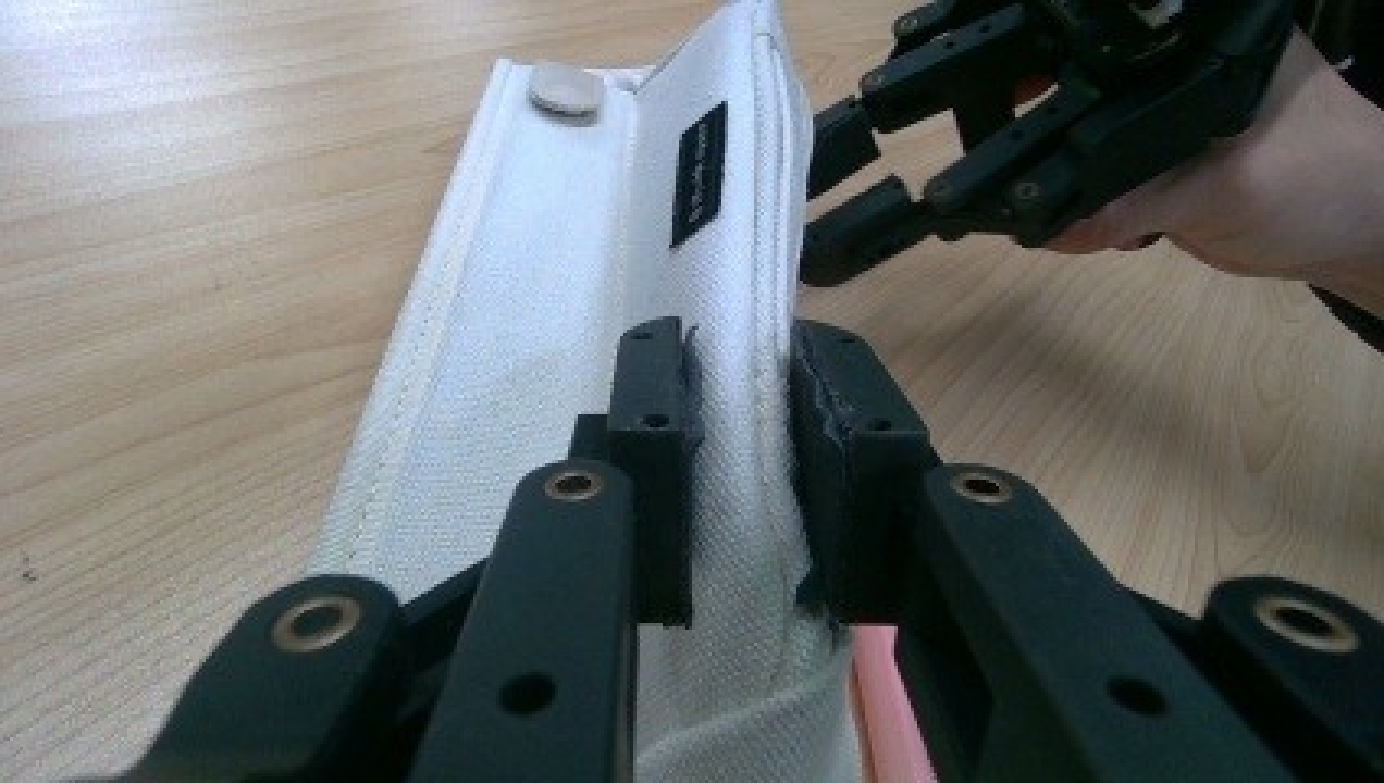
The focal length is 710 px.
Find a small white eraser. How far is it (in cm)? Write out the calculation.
Position in the image: (563, 89)
Edge pixels: (530, 81), (602, 99)
Span in pixels = √((602 - 530)² + (99 - 81)²) = 74 px
True span ≈ 2.6 cm
Distance = focal length × true span / span in pixels = 710 × 2.6 / 74 = 24.9 cm
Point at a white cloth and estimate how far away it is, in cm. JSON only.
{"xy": [556, 265], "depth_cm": 20.9}
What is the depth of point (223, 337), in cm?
17.5
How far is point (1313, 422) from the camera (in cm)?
32.9
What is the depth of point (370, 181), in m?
0.221
